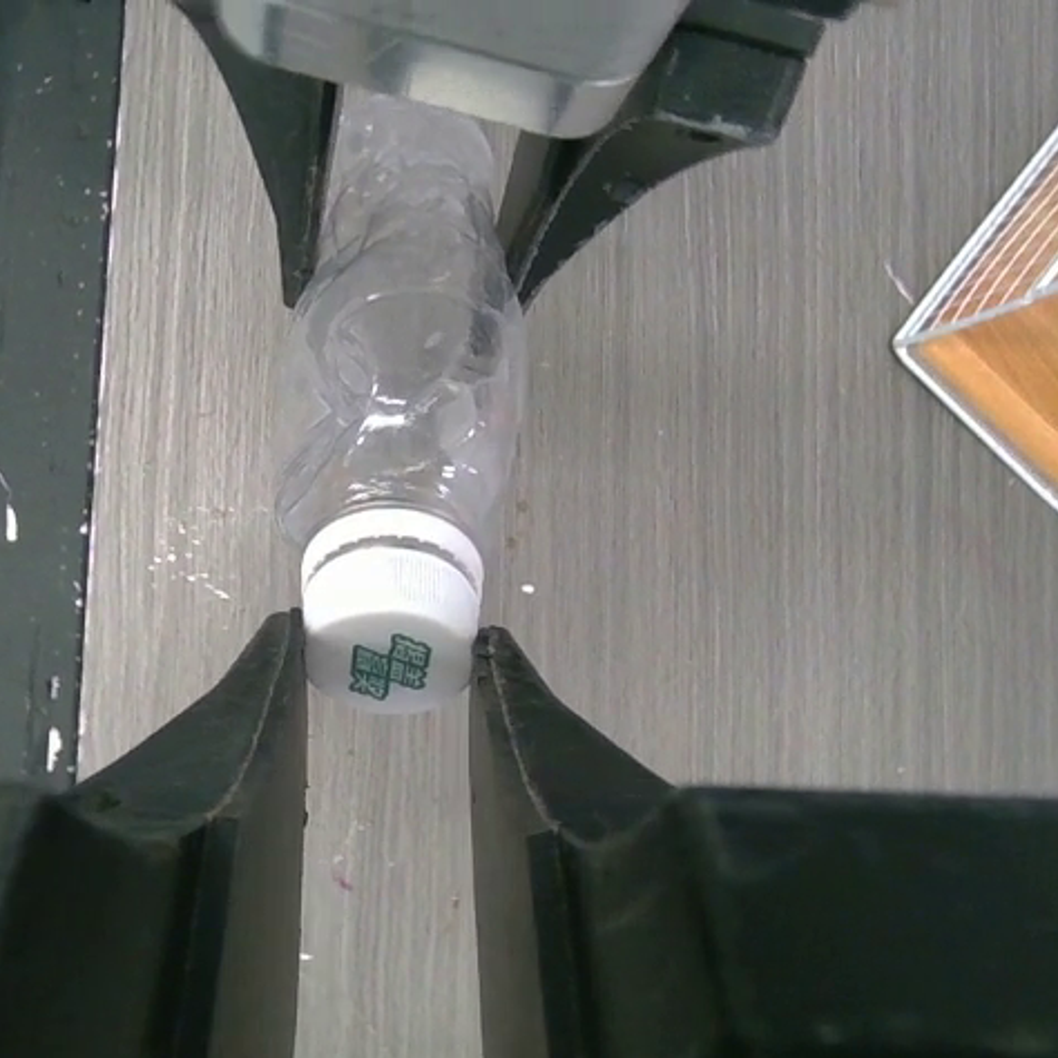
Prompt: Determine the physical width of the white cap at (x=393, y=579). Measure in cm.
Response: 2.9

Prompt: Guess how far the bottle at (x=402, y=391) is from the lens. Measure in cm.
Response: 18.2

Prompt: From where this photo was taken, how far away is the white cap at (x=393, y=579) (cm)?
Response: 14.0

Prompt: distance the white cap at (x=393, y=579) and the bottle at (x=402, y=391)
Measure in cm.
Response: 5.5

